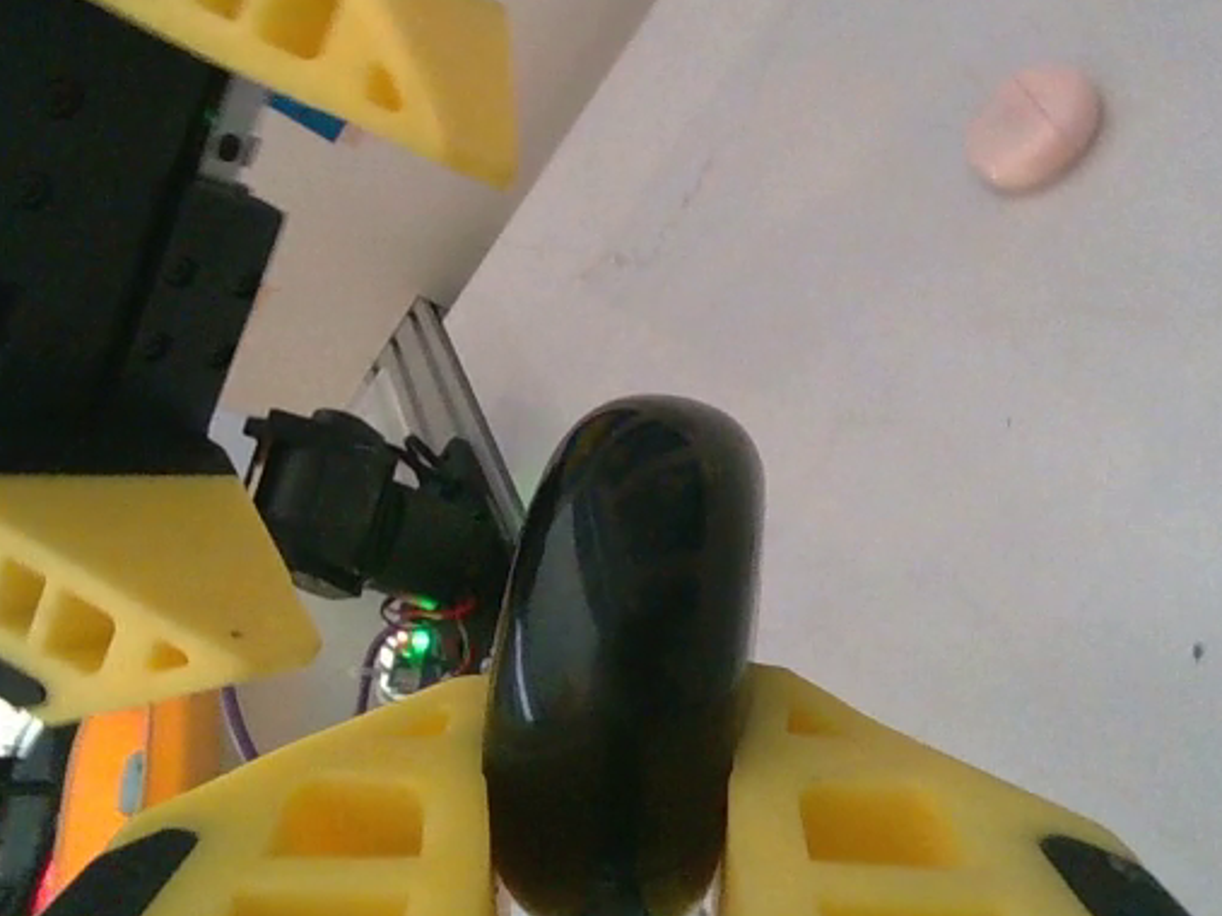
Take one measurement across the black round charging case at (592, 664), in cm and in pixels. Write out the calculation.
Physical span ≈ 1.9 cm
Edge pixels: (495, 651), (741, 685)
Apparent span = √((741 - 495)² + (685 - 651)²) = 248 px
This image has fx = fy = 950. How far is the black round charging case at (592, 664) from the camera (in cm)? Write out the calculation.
Depth = focal length × physical span / apparent span = 950 × 1.9 / 248 = 7.3 cm
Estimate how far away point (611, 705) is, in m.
0.068
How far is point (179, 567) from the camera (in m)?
0.141
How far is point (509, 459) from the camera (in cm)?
58.4
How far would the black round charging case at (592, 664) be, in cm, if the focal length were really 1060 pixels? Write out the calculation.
Depth = focal length × physical span / apparent span = 1060 × 1.9 / 248 = 8.1 cm
